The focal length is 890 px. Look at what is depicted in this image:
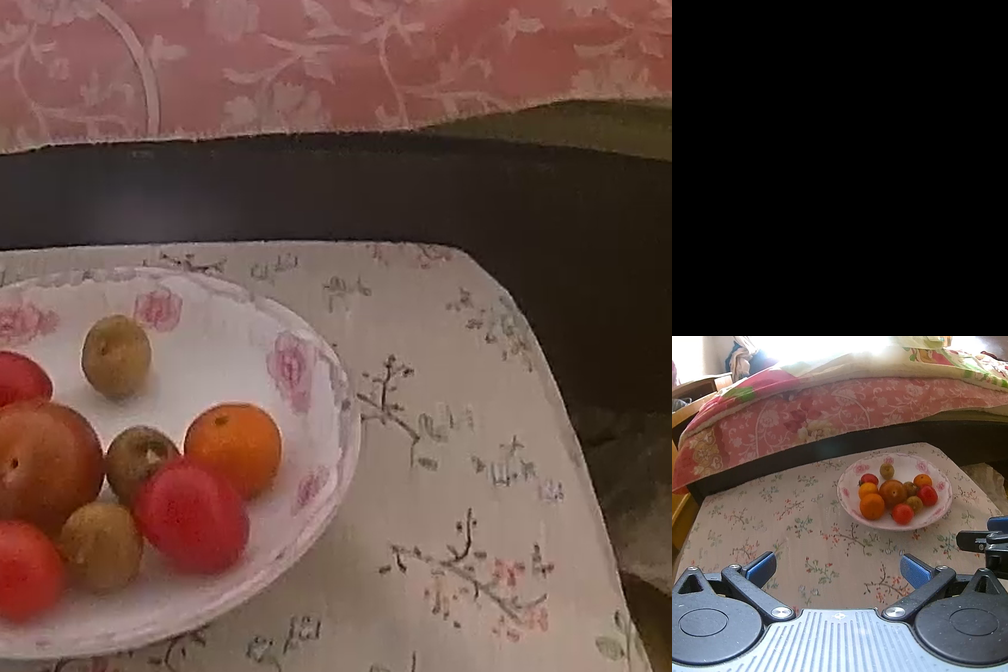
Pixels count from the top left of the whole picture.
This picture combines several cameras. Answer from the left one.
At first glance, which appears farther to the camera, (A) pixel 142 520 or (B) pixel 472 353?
(B) pixel 472 353

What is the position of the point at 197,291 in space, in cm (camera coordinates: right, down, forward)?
(-5.3, -1.8, 34.4)

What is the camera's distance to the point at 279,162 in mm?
410

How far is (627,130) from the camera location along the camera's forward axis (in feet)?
1.392

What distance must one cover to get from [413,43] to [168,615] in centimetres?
27.1

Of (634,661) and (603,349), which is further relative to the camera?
(603,349)

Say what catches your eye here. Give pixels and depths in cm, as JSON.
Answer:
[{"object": "fruits", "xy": [37, 462], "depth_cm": 25.2}, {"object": "plate", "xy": [328, 448], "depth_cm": 28.0}]

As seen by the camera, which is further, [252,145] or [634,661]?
[252,145]

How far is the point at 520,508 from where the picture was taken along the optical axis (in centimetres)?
29.9

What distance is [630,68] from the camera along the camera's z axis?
401 mm

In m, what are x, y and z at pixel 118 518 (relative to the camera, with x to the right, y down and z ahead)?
(-0.063, 0.053, 0.249)

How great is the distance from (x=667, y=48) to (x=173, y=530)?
1.066 feet

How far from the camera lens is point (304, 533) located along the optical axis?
0.244 m

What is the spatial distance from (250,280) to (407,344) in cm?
8.4

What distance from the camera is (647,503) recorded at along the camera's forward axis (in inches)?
23.26

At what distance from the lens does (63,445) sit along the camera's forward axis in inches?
10.16

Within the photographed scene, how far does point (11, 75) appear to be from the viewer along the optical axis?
383 millimetres

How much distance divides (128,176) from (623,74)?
0.242 metres
